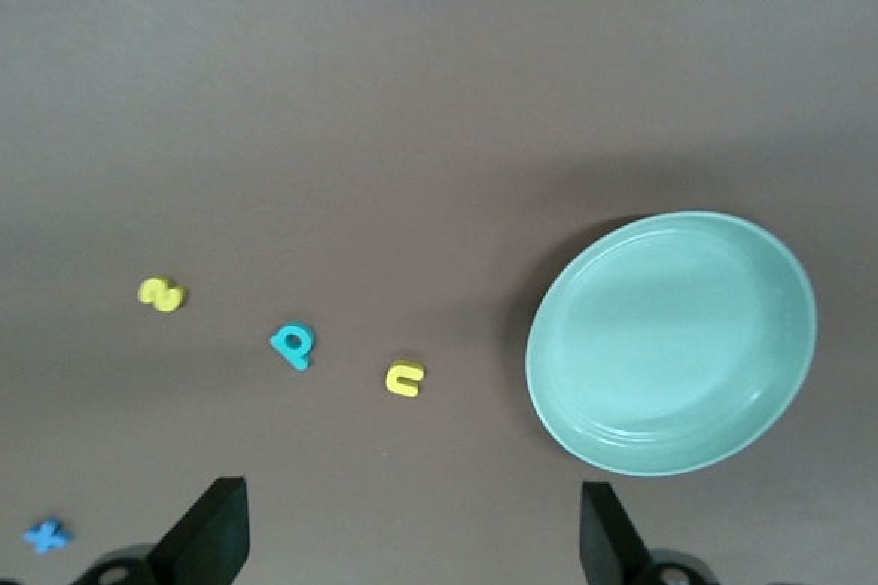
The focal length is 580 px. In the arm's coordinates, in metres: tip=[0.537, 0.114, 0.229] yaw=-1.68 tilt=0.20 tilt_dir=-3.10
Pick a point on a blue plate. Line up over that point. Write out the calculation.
Blue plate: at (670, 346)
Spot straight below the gripper: (426, 265)
Offset right in the picture ~ 0.173 m
Offset up in the picture ~ -0.063 m
Picture right, in the arm's axes = (cos(yaw), sin(yaw)) = (cos(-1.68), sin(-1.68)) = (-0.109, -0.994)
Picture up, in the arm's axes = (-sin(yaw), cos(yaw)) = (0.994, -0.109)
Move = offset right * picture right + offset up * picture up = 0.173 * (-0.109, -0.994) + (-0.063) * (0.994, -0.109) = (-0.081, -0.165) m
Goal = tip + move = (0.537, 0.114) + (-0.081, -0.165) = (0.456, -0.051) m
Distance to move = sqrt((-0.081)**2 + (-0.165)**2) = 0.184 m
Lined up to begin with (within 0.02 m)? 0.184 >= 0.02, so no
